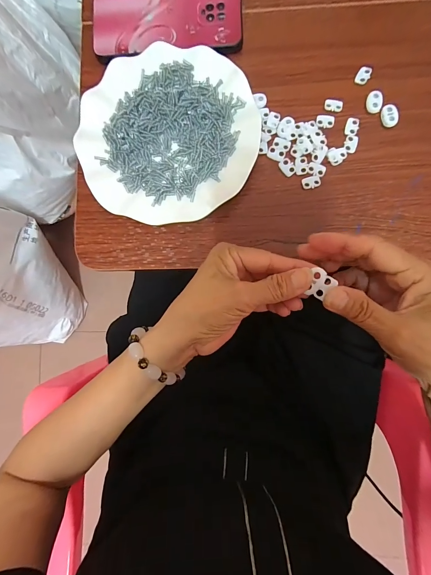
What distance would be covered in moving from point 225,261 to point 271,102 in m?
0.205

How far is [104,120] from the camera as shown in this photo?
298 mm

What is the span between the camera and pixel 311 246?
0.227 meters

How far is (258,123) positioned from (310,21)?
0.485ft

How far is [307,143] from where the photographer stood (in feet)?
0.972

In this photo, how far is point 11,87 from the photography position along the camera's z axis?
1.537 feet

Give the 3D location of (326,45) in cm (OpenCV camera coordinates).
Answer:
(12.2, -26.5, 30.8)

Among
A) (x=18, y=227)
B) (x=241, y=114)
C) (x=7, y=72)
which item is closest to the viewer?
(x=241, y=114)

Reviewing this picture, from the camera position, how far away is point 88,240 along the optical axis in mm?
307

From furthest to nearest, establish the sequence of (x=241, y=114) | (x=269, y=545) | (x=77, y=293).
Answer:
(x=77, y=293) → (x=269, y=545) → (x=241, y=114)

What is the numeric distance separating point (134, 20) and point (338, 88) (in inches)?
9.34

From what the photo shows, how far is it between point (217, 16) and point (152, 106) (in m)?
0.124

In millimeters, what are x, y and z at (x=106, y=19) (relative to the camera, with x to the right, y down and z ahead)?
(-122, -299, 313)

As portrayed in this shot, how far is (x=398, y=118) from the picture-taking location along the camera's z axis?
11.41 inches

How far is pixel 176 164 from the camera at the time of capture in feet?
0.989

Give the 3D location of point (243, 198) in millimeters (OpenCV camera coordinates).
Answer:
(31, -97, 306)

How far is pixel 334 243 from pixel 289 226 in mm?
83

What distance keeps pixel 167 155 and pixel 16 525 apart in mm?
353

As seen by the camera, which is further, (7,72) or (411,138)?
(7,72)

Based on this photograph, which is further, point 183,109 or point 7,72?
point 7,72

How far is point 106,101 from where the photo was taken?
0.299m

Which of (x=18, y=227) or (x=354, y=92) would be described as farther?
(x=18, y=227)

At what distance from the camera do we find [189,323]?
20.7 centimetres
